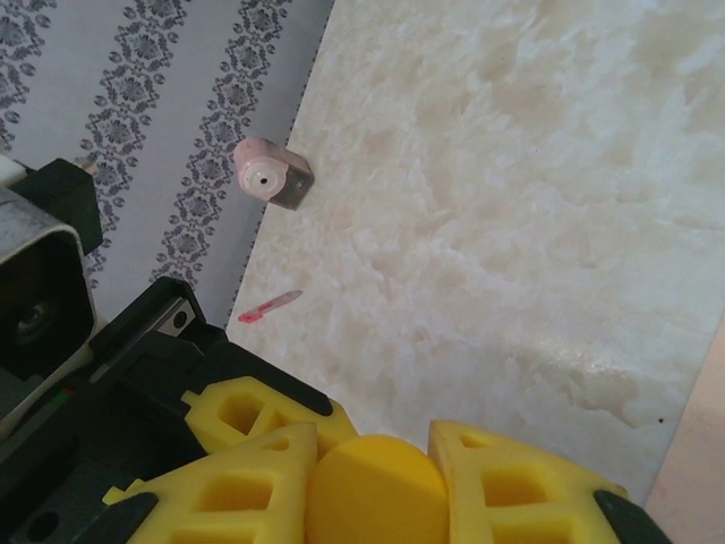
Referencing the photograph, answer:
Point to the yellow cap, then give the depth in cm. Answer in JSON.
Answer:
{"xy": [376, 510], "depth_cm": 7.0}

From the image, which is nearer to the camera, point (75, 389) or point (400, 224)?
point (75, 389)

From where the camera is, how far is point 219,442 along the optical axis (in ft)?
0.372

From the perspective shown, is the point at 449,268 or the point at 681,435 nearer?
the point at 681,435

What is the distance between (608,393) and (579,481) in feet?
0.718

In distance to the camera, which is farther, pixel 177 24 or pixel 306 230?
pixel 177 24

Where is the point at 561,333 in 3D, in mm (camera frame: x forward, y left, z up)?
(282, -126, -36)

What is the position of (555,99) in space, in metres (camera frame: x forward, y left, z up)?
(0.326, -0.142, 0.131)

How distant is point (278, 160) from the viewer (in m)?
0.533

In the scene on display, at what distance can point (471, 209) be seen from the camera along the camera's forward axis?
14.23 inches

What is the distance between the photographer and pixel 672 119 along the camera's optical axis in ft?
0.858

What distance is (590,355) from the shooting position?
0.870ft

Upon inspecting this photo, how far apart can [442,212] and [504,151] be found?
0.071 m

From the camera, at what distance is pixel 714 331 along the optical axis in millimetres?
223

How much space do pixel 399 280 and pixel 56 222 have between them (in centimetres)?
34.1

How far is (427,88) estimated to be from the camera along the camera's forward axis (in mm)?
441

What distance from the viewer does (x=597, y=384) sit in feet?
0.848

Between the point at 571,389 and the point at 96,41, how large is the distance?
2.166 feet
